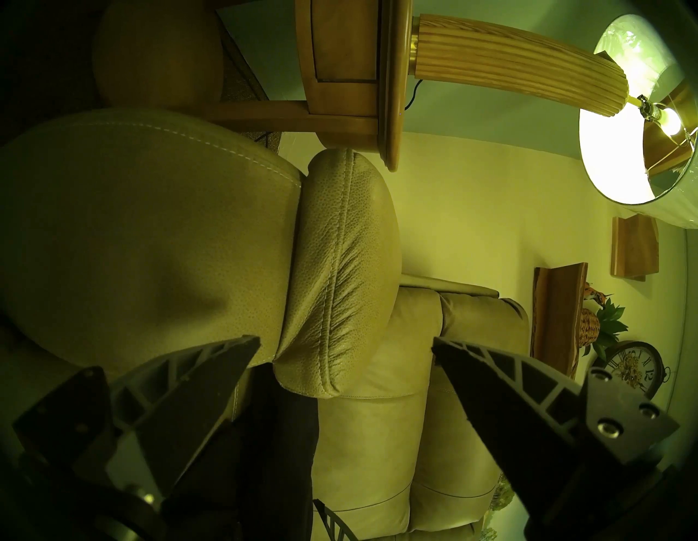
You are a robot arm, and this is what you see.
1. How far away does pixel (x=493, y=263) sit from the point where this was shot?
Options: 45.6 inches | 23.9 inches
45.6 inches
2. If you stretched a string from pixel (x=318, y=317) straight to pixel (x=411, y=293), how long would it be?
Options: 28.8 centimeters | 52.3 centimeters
52.3 centimeters
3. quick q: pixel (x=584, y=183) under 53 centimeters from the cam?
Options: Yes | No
No
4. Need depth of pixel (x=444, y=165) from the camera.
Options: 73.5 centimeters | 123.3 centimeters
123.3 centimeters
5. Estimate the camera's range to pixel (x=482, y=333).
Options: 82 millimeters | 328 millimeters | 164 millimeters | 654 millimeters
654 millimeters
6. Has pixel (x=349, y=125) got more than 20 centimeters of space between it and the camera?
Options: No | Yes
Yes
